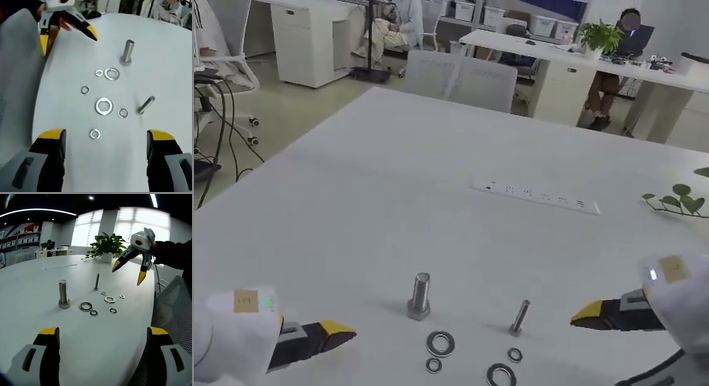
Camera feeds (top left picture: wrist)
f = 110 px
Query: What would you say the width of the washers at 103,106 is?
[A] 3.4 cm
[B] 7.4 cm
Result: A
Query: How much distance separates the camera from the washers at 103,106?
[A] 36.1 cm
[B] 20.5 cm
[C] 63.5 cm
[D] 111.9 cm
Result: B
